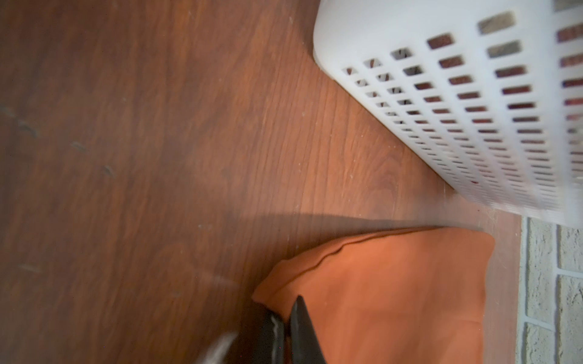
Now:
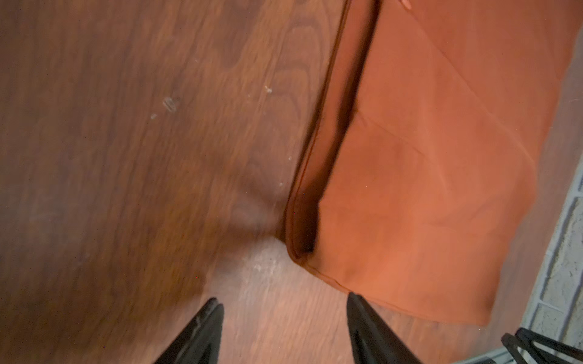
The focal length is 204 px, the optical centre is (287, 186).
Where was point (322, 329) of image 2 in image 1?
out of view
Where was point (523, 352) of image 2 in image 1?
out of view
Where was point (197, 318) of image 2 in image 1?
on the gripper
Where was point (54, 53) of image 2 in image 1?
out of view
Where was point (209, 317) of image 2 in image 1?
on the gripper
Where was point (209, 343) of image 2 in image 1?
on the gripper
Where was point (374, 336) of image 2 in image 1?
on the gripper
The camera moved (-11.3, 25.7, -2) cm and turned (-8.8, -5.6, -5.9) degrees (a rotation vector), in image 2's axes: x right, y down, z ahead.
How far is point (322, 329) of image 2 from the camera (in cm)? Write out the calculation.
In image 1: out of view, so can't triangulate
Depth by eye: about 15.2 cm
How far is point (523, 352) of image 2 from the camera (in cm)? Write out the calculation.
In image 1: out of view, so can't triangulate
Depth by eye: about 29.9 cm
